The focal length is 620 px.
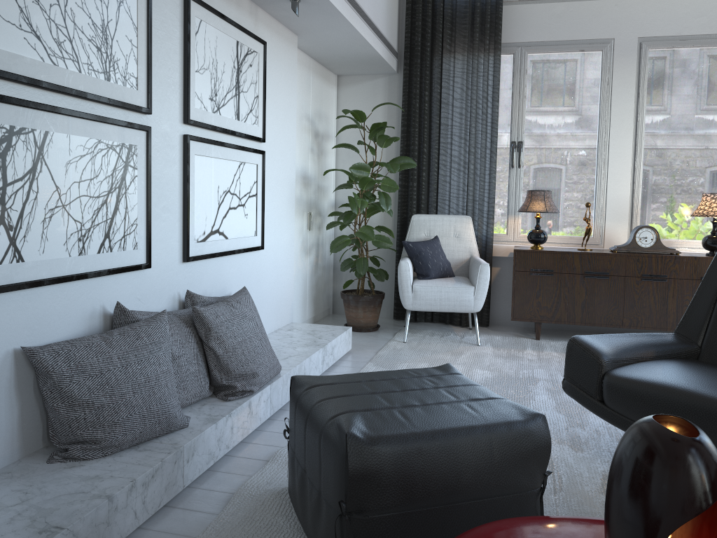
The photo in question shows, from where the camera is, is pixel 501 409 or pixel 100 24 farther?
pixel 100 24

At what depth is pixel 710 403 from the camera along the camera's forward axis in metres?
1.78

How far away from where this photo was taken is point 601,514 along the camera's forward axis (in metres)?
1.81

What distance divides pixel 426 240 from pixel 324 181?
3.11ft

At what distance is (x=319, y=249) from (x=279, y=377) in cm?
208

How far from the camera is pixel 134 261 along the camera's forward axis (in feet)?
7.27

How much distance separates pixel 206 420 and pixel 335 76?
11.0 feet

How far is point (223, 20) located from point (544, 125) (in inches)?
104

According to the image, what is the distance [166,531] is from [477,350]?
2.49 metres

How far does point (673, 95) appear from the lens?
4.30 m

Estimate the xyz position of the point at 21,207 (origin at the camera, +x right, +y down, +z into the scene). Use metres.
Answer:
(-0.93, -0.10, 1.70)

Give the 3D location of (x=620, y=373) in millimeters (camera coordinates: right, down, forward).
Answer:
(858, 423, 2036)

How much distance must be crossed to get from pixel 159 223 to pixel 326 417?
1.20m

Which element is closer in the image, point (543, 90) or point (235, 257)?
point (235, 257)

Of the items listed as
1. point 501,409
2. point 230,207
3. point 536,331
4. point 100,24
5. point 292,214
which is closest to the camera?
point 501,409

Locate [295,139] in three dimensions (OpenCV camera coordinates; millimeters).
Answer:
(-381, -634, 3770)

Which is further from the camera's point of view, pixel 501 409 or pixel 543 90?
pixel 543 90

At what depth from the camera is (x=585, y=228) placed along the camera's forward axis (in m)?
4.50

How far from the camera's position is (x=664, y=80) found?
4.31 metres

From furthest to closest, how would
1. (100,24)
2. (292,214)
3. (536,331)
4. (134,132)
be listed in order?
1. (536,331)
2. (292,214)
3. (134,132)
4. (100,24)

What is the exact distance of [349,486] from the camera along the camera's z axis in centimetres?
139

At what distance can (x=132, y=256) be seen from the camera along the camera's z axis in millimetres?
2204

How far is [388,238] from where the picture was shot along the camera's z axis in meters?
4.17
